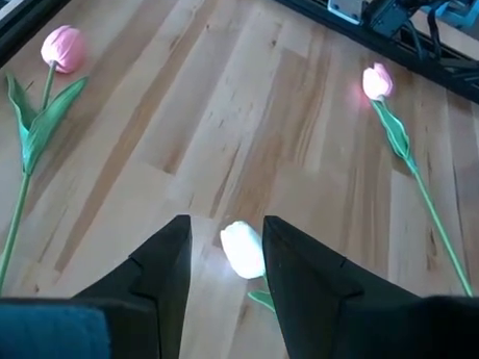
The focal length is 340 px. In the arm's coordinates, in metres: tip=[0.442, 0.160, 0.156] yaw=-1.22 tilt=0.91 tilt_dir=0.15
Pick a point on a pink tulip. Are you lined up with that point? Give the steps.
Pink tulip: pixel (65, 50)
Spot straight below the gripper: (160, 312)
Error right in the picture ≈ -0.105 m
Error up in the picture ≈ 0.212 m
Picture right, in the arm's axes = (cos(yaw), sin(yaw)) = (cos(-1.22), sin(-1.22)) = (0.344, -0.939)
Picture up, in the arm's axes = (-sin(yaw), cos(yaw)) = (0.939, 0.344)
Move = error right × picture right + error up × picture up = -0.105 × (0.344, -0.939) + 0.212 × (0.939, 0.344) = (0.163, 0.172) m
New position = tip + move = (0.442, 0.160) + (0.163, 0.172) = (0.605, 0.332) m
Distance to move = √(0.163² + 0.172²) = 0.237 m
Lined up (within 0.02 m)? 0.237 ≥ 0.02, so no
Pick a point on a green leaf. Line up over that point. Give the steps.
Green leaf: pixel (48, 119)
Spot straight below the gripper: (160, 312)
Error right in the picture ≈ -0.104 m
Error up in the picture ≈ 0.140 m
Picture right, in the arm's axes = (cos(yaw), sin(yaw)) = (cos(-1.22), sin(-1.22)) = (0.344, -0.939)
Picture up, in the arm's axes = (-sin(yaw), cos(yaw)) = (0.939, 0.344)
Move = error right × picture right + error up × picture up = -0.104 × (0.344, -0.939) + 0.140 × (0.939, 0.344) = (0.096, 0.146) m
New position = tip + move = (0.442, 0.160) + (0.096, 0.146) = (0.538, 0.306) m
Distance to move = √(0.096² + 0.146²) = 0.175 m
Lined up before the move (within 0.02 m)? 0.175 ≥ 0.02, so no
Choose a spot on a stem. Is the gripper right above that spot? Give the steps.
Stem: pixel (25, 176)
Spot straight below the gripper: (160, 312)
Error right in the picture ≈ -0.112 m
Error up in the picture ≈ 0.092 m
Picture right, in the arm's axes = (cos(yaw), sin(yaw)) = (cos(-1.22), sin(-1.22)) = (0.344, -0.939)
Picture up, in the arm's axes = (-sin(yaw), cos(yaw)) = (0.939, 0.344)
Move = error right × picture right + error up × picture up = -0.112 × (0.344, -0.939) + 0.092 × (0.939, 0.344) = (0.048, 0.137) m
New position = tip + move = (0.442, 0.160) + (0.048, 0.137) = (0.490, 0.297) m
Distance to move = √(0.048² + 0.137²) = 0.145 m
Lined up (within 0.02 m)? 0.145 ≥ 0.02, so no
